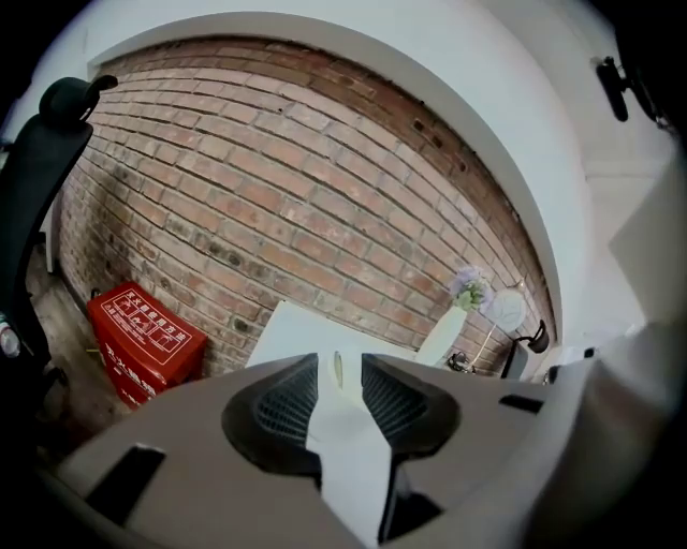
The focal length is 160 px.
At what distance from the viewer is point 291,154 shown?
1.106 feet

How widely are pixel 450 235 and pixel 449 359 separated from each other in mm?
463

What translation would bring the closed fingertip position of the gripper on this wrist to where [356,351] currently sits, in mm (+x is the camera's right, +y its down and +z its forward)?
(24, 135, 266)

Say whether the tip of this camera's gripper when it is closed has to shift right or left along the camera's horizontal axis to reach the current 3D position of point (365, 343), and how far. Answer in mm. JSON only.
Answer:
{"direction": "right", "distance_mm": 52}

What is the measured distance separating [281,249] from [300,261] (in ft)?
0.180

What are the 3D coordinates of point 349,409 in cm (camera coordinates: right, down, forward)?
(0.9, 21.0, 21.0)

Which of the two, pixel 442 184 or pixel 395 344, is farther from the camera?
pixel 395 344

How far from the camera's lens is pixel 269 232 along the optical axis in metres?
0.374

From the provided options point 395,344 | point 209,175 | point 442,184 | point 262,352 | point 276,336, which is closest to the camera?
point 262,352

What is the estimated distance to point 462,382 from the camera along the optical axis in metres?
0.052

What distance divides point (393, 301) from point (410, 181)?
0.353 metres

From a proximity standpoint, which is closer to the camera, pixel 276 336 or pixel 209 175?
pixel 276 336

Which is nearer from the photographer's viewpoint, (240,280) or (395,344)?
(240,280)

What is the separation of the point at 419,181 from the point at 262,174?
16.53 inches

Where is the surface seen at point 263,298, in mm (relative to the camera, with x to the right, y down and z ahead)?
(-217, 65, 410)

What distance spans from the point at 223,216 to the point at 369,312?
1.575ft

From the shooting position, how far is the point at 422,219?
0.428 meters

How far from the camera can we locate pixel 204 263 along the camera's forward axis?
361mm

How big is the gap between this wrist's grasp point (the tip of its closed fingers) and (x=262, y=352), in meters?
0.194

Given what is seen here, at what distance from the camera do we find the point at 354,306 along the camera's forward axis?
45.7cm

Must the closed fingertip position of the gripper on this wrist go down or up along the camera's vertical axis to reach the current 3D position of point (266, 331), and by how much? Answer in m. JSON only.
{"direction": "down", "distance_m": 0.053}

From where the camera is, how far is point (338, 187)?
37.4cm

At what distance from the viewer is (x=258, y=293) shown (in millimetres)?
405

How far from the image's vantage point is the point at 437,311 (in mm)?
517

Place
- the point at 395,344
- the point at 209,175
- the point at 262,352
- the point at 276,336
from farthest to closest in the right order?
the point at 395,344, the point at 209,175, the point at 276,336, the point at 262,352

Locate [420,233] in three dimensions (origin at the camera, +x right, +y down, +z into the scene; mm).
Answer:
(222, -121, 437)

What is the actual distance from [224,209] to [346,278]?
36.6cm
